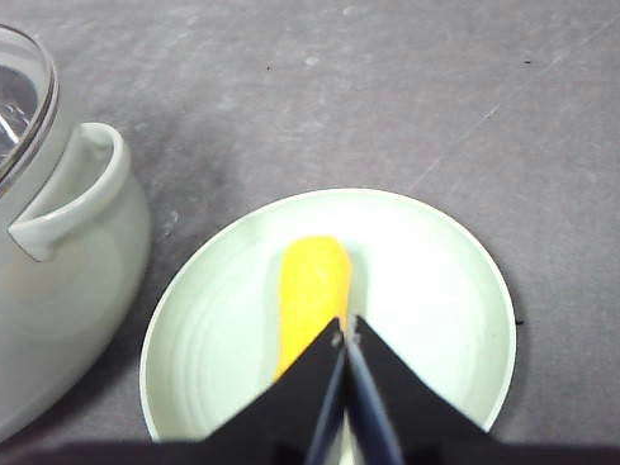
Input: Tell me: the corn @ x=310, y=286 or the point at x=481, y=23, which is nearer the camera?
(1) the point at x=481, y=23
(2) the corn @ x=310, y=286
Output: 2
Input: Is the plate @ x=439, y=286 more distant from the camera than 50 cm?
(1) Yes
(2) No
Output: 2
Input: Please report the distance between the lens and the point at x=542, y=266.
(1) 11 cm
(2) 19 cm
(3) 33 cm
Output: 3
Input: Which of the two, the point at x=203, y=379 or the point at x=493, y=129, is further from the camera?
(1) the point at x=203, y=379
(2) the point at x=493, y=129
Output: 2
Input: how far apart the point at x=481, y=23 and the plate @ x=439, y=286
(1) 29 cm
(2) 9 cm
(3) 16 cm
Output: 1
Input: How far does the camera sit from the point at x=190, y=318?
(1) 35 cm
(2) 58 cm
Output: 1
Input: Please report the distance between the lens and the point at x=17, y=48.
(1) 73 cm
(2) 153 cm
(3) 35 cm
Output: 3
